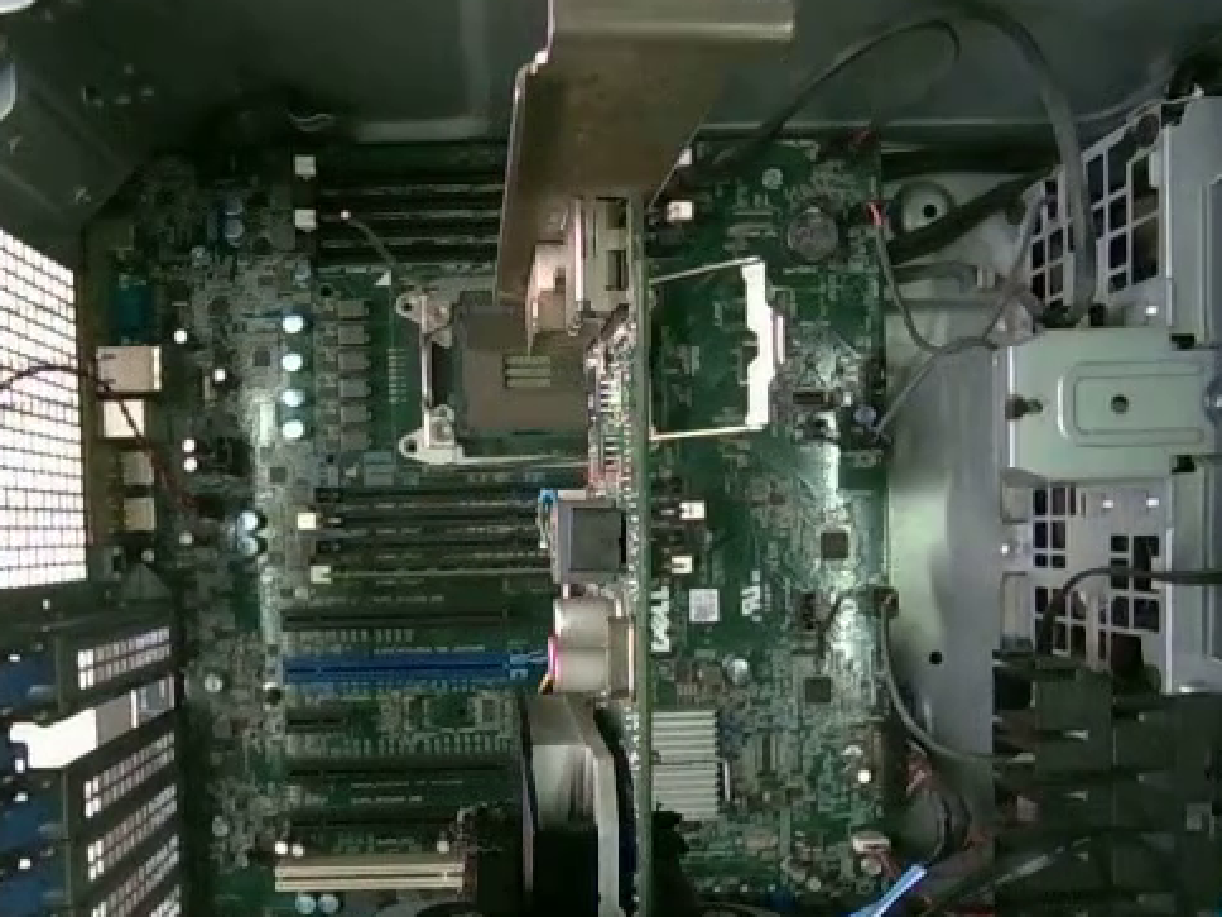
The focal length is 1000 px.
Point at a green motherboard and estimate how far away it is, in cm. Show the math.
Location: (362, 428)
Edges: (144, 544), (883, 515)
Apparent span = √((883 - 144)² + (544 - 515)²) = 740 px
True span ≈ 29.5 cm
Depth = focal length × true span / apparent span = 1000 × 29.5 / 740 = 39.9 cm
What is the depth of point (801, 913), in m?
0.401
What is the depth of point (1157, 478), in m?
0.322
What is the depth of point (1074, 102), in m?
0.376
